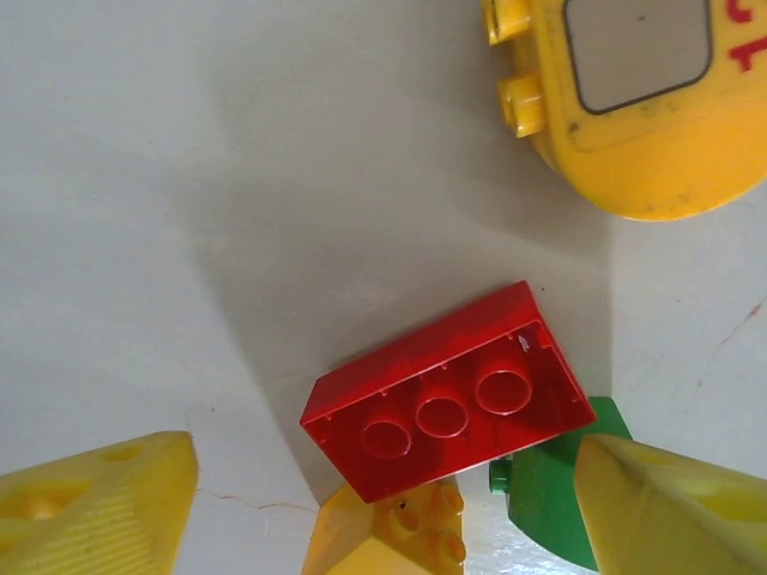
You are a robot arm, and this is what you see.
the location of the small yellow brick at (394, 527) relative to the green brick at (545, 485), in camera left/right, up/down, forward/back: 4 centimetres left, 1 centimetre down and 1 centimetre forward
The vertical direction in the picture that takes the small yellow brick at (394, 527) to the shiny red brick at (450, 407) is up.
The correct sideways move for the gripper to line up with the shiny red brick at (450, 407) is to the right.
